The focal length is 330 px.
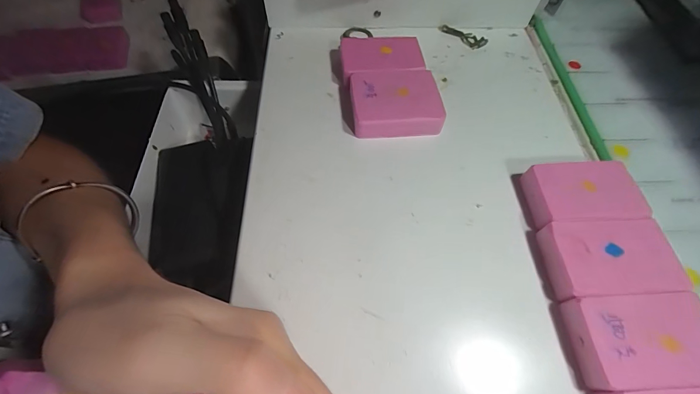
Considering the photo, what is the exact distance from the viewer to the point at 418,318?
2.219ft

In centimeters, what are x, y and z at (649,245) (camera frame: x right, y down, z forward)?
(17.9, 2.9, 19.6)

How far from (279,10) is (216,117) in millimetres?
118

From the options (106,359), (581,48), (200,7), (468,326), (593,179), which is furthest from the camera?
(468,326)

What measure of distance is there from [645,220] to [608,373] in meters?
0.101

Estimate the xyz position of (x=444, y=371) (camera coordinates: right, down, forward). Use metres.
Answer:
(0.186, 0.345, 0.649)

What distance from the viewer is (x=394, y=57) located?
0.904 ft

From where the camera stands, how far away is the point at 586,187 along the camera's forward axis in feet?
0.710

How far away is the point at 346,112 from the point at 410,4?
0.126 metres

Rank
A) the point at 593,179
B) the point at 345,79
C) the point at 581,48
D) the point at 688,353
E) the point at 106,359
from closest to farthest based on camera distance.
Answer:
the point at 106,359
the point at 688,353
the point at 593,179
the point at 345,79
the point at 581,48

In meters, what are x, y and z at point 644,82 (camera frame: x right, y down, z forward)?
(0.255, -0.099, 0.284)

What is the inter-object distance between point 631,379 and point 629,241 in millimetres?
78

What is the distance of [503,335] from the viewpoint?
61.2 centimetres

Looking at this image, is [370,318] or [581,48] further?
[370,318]

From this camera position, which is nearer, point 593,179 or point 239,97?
point 593,179

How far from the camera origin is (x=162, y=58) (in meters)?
0.460

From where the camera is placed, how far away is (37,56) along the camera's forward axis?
0.428 m

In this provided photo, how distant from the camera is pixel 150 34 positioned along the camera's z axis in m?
0.473

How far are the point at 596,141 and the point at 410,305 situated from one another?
0.506m

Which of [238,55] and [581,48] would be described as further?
[238,55]

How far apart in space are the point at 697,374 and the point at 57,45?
690 millimetres

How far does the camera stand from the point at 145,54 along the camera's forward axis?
1.500ft

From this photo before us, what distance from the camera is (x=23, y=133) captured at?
213 millimetres
